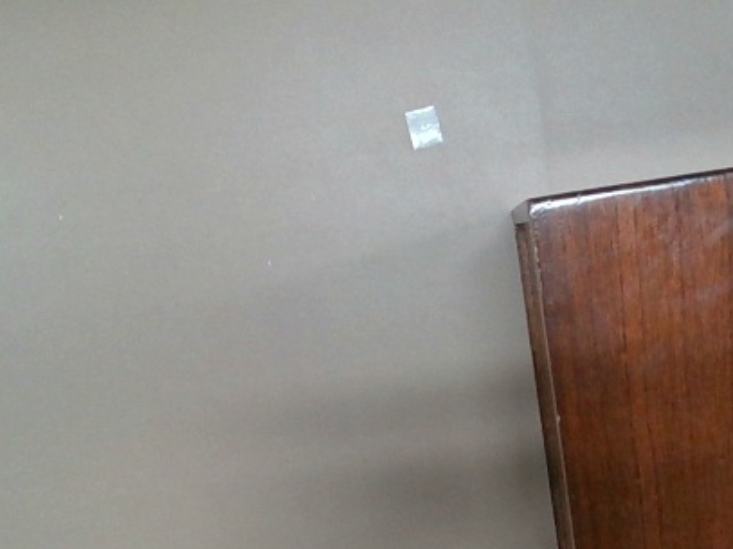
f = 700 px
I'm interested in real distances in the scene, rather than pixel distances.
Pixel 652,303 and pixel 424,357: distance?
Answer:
Roughly 0.254 m.
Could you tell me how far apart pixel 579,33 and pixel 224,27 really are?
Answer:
Roughly 0.279 m.
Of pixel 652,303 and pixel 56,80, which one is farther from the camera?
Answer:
Pixel 56,80.
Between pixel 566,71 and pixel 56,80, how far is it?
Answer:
Roughly 0.412 m.
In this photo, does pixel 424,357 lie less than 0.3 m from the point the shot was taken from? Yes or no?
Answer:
No.
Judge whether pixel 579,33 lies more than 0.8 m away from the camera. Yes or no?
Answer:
No.
